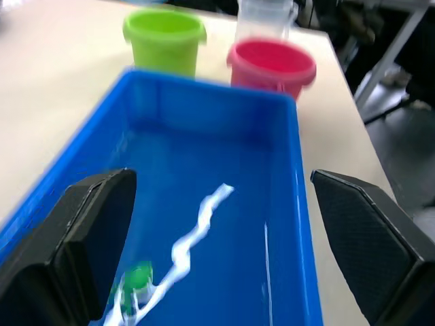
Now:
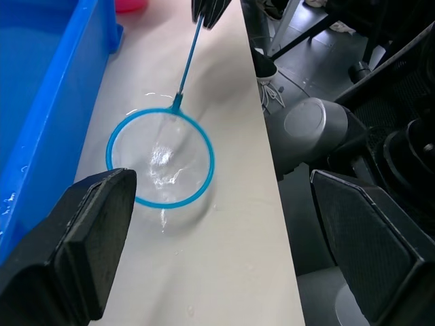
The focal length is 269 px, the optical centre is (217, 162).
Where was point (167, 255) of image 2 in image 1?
out of view
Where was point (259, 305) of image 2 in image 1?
out of view
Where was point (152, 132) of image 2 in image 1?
hidden
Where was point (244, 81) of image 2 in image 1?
hidden
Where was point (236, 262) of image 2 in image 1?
out of view
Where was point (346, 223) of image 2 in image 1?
on the gripper
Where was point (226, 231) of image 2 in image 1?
out of view
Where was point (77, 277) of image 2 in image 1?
on the gripper
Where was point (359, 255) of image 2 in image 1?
on the gripper
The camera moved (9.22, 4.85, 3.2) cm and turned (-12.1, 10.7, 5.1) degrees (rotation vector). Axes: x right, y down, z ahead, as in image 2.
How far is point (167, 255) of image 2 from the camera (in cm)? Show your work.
In image 1: out of view, so can't triangulate
Depth ≈ 18.0 cm
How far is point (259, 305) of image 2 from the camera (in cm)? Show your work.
In image 1: out of view, so can't triangulate
Depth ≈ 17.1 cm
